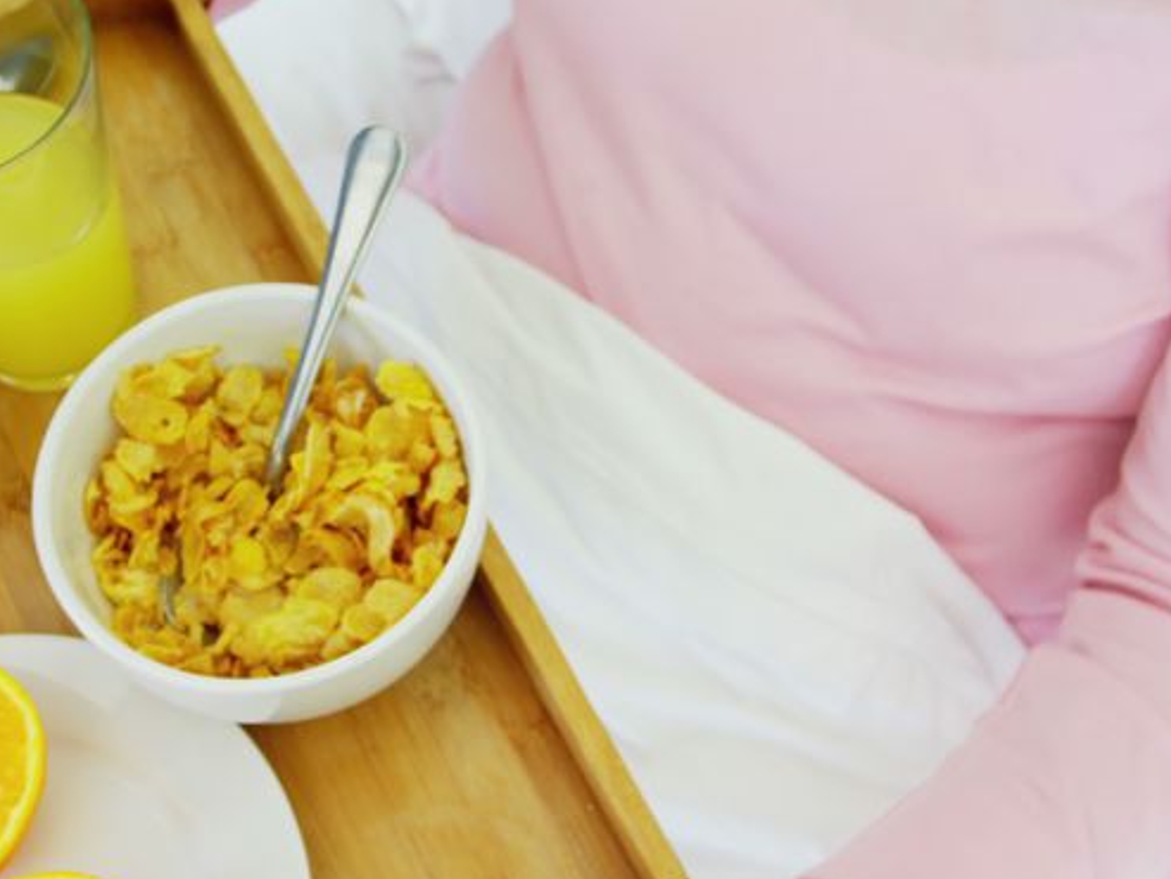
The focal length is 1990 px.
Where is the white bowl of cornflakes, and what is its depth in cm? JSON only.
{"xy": [238, 545], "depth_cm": 53.9}
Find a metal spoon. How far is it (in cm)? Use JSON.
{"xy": [326, 298], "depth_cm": 54.2}
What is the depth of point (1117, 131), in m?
0.586
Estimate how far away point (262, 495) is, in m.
0.553
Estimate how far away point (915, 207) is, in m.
0.622
